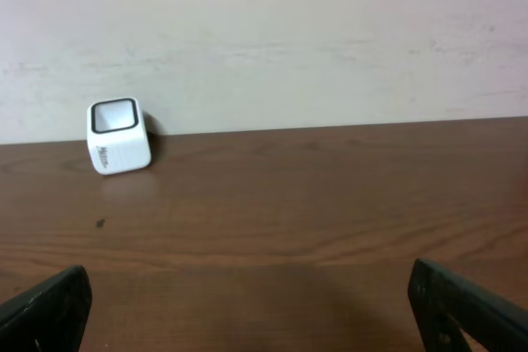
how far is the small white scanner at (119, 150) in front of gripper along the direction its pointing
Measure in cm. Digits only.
37.5
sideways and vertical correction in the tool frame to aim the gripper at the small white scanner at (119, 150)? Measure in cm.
left: 18.9, then down: 9.3
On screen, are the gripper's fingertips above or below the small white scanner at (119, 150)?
below
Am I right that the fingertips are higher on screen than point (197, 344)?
yes
